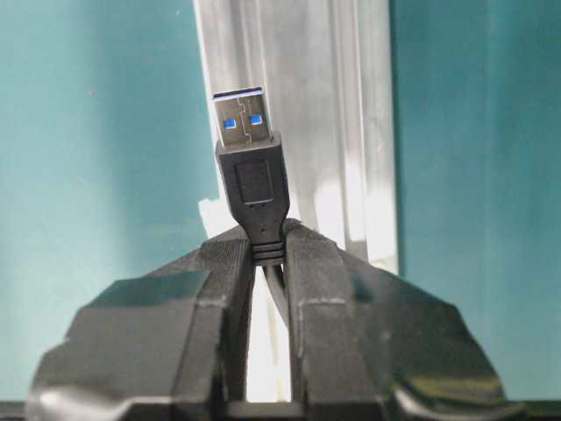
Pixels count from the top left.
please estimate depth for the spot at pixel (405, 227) roughly 0.228 m
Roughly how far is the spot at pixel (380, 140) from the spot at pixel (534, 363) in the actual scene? roughly 0.139 m
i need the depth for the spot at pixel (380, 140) roughly 0.188 m
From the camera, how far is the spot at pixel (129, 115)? roughly 0.206 m
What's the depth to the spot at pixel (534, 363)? roughly 0.255 m
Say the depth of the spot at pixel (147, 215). roughly 0.219 m
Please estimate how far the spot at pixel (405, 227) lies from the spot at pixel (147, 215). roughly 0.102 m
